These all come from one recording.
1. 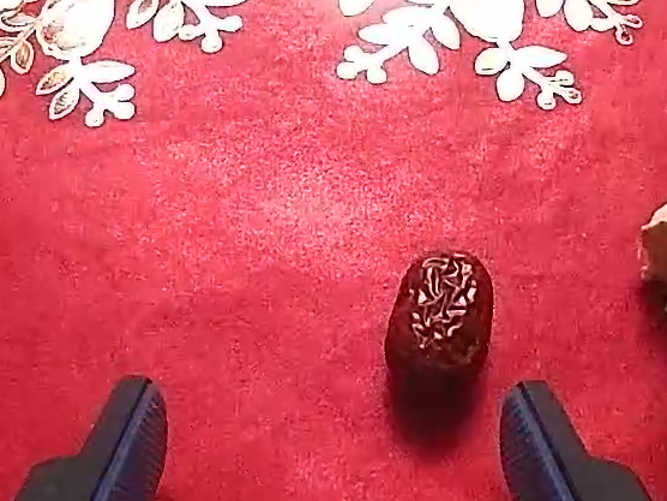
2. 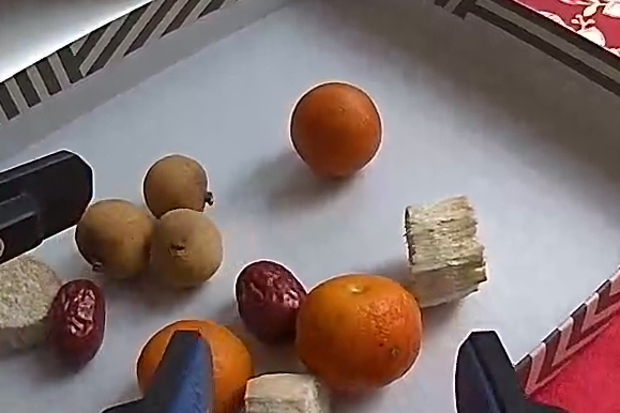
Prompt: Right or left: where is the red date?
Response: left

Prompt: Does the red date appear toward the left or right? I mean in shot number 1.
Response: right

